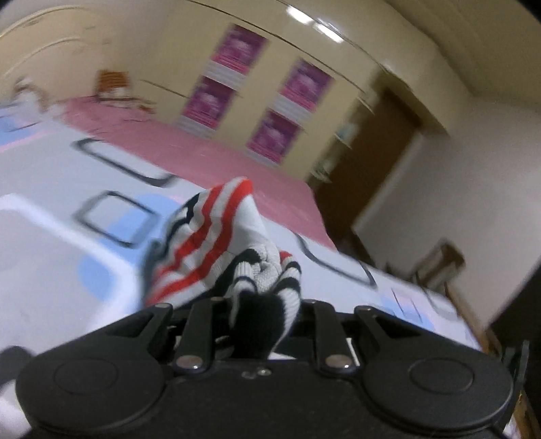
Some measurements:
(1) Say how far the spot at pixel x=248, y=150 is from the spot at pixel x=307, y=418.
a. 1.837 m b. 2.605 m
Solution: b
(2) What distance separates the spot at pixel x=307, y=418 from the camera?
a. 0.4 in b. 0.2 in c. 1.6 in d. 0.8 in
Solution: c
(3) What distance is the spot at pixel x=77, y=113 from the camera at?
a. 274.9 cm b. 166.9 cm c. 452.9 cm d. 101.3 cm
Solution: d
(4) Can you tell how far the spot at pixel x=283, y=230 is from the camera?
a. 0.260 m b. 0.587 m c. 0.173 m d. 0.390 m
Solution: b
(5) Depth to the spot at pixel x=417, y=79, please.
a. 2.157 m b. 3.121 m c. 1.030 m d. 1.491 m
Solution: a
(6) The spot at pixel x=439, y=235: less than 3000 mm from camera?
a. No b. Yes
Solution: b
